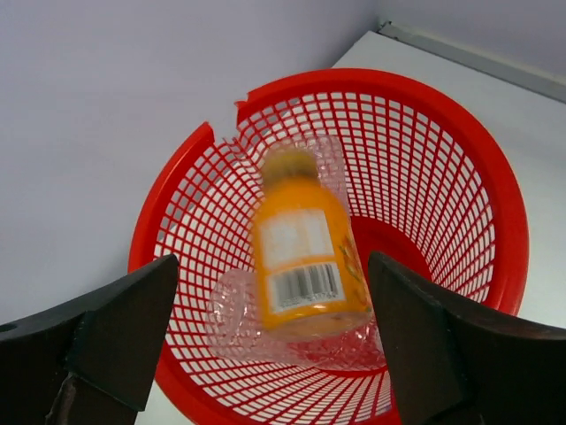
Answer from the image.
How long is a straight line from the fingertips to the orange bottle seen at column 305, row 257? (in m) Reply in plain English.
From the fingertips, the distance to the orange bottle seen at column 305, row 257 comes to 0.055m.

Quick one: is the bin seen at column 495, row 177 leftward of the tool tip? Return a boolean.
False

How far does the arm still need to advance before the fingertips are even with the bin seen at column 495, row 177? (in m) Reply in plain English.
The along-axis distance from the fingertips to the bin seen at column 495, row 177 works out to 0.055m.

